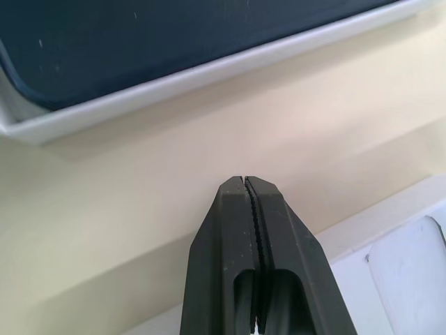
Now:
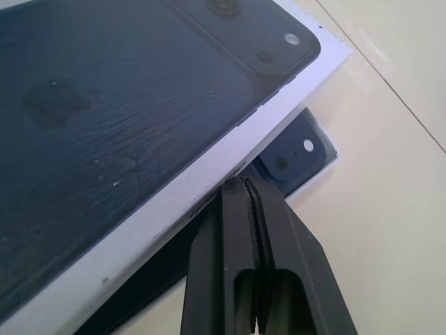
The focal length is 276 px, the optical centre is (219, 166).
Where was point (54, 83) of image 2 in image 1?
out of view
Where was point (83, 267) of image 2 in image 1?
out of view
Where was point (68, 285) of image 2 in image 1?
out of view
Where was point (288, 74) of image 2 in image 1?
out of view
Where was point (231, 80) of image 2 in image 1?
out of view
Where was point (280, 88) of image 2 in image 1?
out of view
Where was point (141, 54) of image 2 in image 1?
out of view
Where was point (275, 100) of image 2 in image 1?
out of view
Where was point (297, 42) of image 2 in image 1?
out of view
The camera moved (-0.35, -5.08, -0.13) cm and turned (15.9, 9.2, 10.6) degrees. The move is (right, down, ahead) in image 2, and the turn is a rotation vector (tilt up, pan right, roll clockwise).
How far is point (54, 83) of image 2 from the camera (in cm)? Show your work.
Same point in image 1: out of view, so can't triangulate
Depth by eye ≈ 8.0 cm
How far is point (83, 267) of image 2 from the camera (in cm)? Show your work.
Same point in image 1: out of view, so can't triangulate
Depth by eye ≈ 6.5 cm
